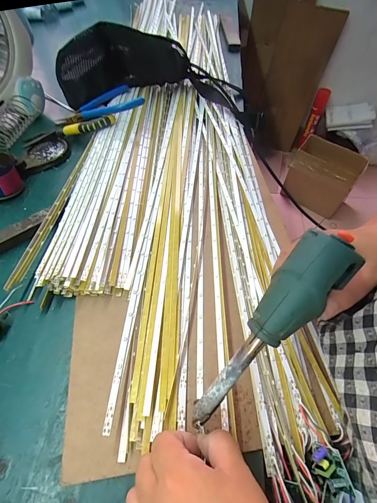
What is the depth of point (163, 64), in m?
0.41
